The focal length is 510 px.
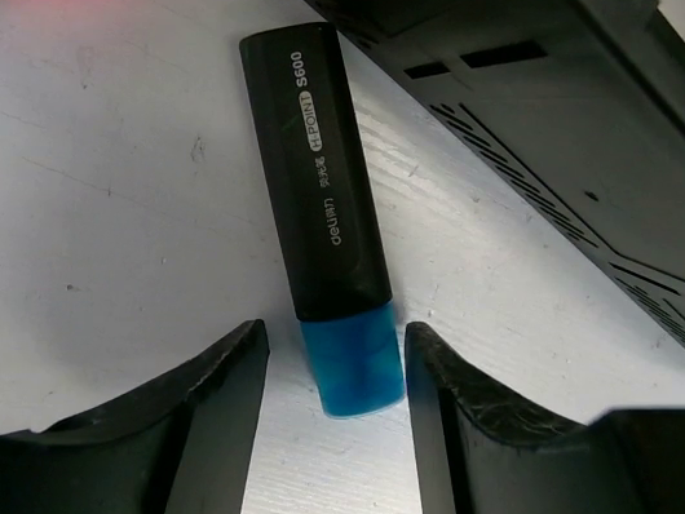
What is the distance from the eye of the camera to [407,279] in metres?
0.155

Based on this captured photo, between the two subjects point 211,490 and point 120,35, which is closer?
point 211,490

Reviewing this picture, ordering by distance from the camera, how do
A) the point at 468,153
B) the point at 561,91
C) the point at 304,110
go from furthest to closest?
1. the point at 468,153
2. the point at 304,110
3. the point at 561,91

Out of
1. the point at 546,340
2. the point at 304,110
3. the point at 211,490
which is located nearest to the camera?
the point at 211,490

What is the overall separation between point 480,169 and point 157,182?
0.091 metres

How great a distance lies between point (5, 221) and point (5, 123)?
0.025m

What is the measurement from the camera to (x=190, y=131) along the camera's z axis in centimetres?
13.4

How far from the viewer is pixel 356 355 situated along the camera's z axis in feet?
0.459

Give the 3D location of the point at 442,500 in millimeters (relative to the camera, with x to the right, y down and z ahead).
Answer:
(17, 41, 84)

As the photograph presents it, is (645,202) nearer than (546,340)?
Yes

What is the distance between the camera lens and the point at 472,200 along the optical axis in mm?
152

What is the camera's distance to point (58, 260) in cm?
13.8

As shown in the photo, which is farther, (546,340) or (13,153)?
(546,340)

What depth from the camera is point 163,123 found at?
0.133 metres

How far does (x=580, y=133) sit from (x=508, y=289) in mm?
87

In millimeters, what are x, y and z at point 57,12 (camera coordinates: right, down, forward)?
(-68, -58, 123)

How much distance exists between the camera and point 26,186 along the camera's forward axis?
0.132m

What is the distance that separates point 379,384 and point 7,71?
0.408 feet

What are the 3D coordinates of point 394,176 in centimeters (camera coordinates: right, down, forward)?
(1.5, -2.3, 14.6)

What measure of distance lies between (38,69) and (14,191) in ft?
0.103

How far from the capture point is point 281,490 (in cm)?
16.9

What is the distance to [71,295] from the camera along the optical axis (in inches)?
5.56

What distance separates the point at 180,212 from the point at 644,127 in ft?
0.367
